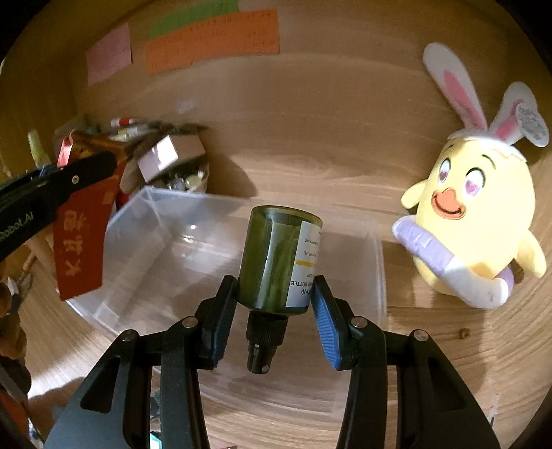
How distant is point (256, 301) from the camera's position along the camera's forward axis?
95 mm

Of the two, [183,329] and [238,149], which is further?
[238,149]

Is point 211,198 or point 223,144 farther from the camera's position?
point 223,144

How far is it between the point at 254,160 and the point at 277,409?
0.974 ft

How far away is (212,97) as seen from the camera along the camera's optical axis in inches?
9.45

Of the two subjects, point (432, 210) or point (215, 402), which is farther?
point (432, 210)

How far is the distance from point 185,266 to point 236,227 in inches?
3.15

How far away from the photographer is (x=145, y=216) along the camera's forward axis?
0.226 meters

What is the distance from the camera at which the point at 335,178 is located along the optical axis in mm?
282

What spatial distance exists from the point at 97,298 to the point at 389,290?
312mm

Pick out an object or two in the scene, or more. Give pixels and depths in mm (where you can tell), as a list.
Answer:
- dark green bottle (277, 263): 96 mm
- yellow bunny-eared plush (475, 224)
- open clear bin (166, 251)
- packet (83, 238)

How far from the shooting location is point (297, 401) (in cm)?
12.8

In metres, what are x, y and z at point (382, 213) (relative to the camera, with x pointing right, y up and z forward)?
(0.167, 0.023, 0.291)

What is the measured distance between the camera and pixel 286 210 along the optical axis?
10.0cm

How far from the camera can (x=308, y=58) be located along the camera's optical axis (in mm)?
183

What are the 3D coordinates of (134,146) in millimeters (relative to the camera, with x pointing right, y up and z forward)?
(-190, 114, 233)

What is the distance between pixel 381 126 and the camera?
216 mm

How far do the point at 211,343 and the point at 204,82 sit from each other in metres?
0.295
